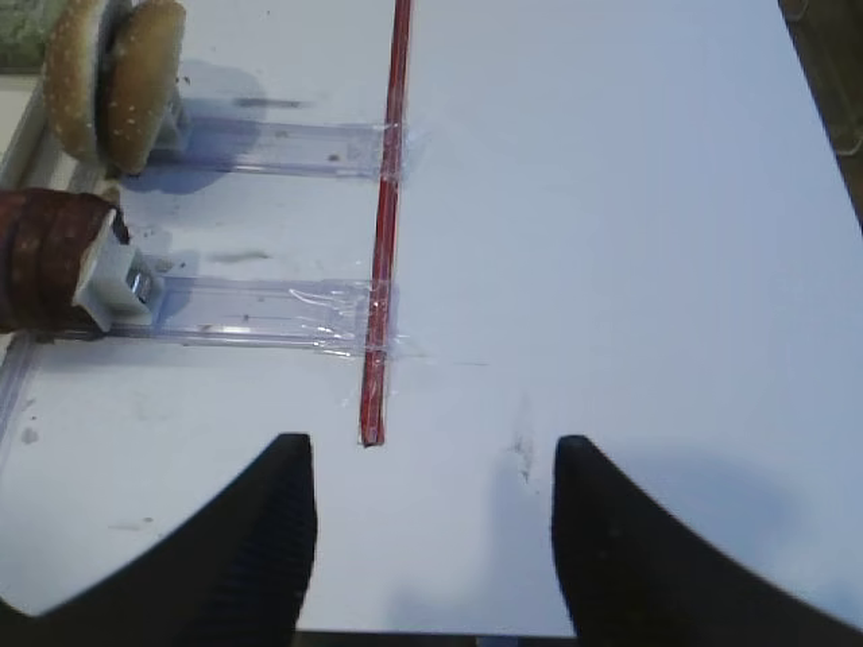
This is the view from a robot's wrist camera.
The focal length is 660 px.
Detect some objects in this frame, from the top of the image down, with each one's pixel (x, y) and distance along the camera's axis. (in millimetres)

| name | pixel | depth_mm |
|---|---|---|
| green object | [26, 26] | 377 |
| clear plastic strip | [215, 144] | 380 |
| brown cylindrical object | [11, 202] | 280 |
| brown cylindrical object | [42, 206] | 284 |
| brown cylindrical object | [78, 223] | 284 |
| clear plastic strip | [326, 316] | 331 |
| red strip | [374, 378] | 316 |

